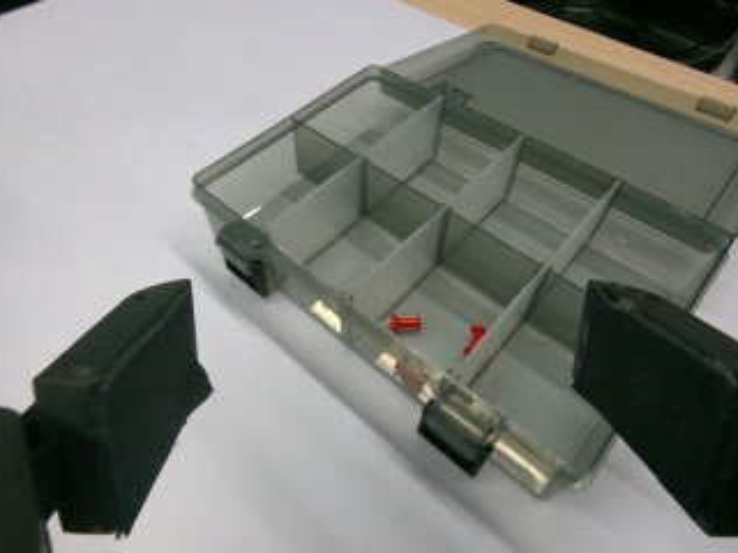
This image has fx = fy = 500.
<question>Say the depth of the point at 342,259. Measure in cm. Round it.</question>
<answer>About 25 cm.</answer>
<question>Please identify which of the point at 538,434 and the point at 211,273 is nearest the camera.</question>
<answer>The point at 538,434.</answer>
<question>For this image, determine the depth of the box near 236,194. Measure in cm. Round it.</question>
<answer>About 25 cm.</answer>
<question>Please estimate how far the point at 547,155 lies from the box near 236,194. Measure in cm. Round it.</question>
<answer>About 15 cm.</answer>
